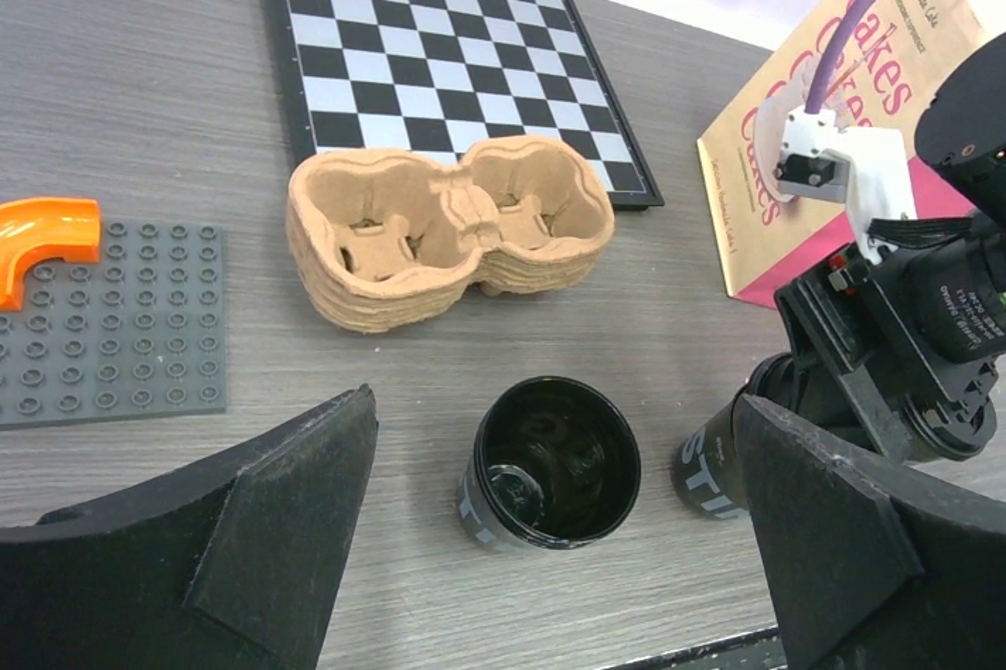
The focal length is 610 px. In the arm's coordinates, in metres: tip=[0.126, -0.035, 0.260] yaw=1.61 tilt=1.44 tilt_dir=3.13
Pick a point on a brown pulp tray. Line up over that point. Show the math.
Brown pulp tray: pixel (412, 228)
Going straight down, the gripper lands at: (380, 582)
Gap right in the image ~ -0.021 m (as if seen from straight overhead; perspective puts the point's pixel right of the landing spot)
Gap up in the image ~ 0.218 m
Image right, in the arm's axes = (cos(yaw), sin(yaw)) = (cos(1.61), sin(1.61)) = (-0.039, 0.999)
Image up, in the arm's axes = (-sin(yaw), cos(yaw)) = (-0.999, -0.039)
Move = gap right * image right + gap up * image up = -0.021 * (-0.039, 0.999) + 0.218 * (-0.999, -0.039) = (-0.217, -0.029) m
New position = tip + move = (0.126, -0.035) + (-0.217, -0.029) = (-0.091, -0.064) m
Length of the move = sqrt((-0.217)**2 + (-0.029)**2) = 0.219 m
Already lined up (within 0.02 m)? 0.219 >= 0.02, so no
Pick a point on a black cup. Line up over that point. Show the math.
Black cup: pixel (549, 479)
Going straight down, the gripper lands at: (380, 582)
Gap right in the image ~ 0.091 m
Gap up in the image ~ 0.064 m
Image right, in the arm's axes = (cos(yaw), sin(yaw)) = (cos(1.61), sin(1.61)) = (-0.039, 0.999)
Image up, in the arm's axes = (-sin(yaw), cos(yaw)) = (-0.999, -0.039)
Move = gap right * image right + gap up * image up = 0.091 * (-0.039, 0.999) + 0.064 * (-0.999, -0.039) = (-0.067, 0.088) m
New position = tip + move = (0.126, -0.035) + (-0.067, 0.088) = (0.059, 0.053) m
Length of the move = sqrt((-0.067)**2 + 0.088**2) = 0.111 m
Already lined up (within 0.02 m)? 0.111 >= 0.02, so no
